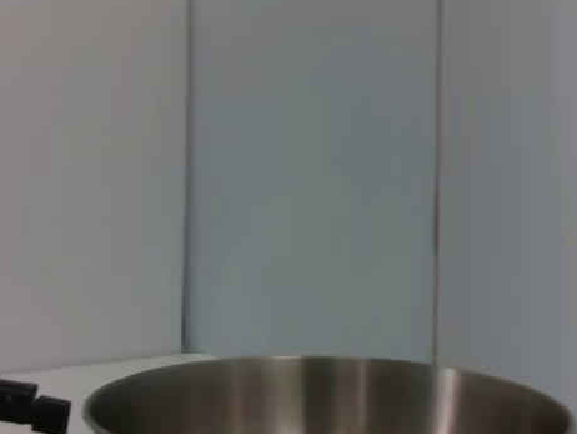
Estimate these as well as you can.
Next: depth of the point at 186,239 minus depth of the point at 215,422. In inches, please.
22.1 inches
what depth is the point at 344,334 at
In inches, please.
32.2 inches
What's the distance from my viewpoint to the point at 226,81, in inches?
37.7 inches
What depth does the camera see the point at 518,81 at, in inches?
26.6 inches
How far does the point at 344,334 sit from the point at 186,239, in inches?
11.6 inches
What's the distance to the point at 51,186 from the camera position, in inches?
34.6 inches
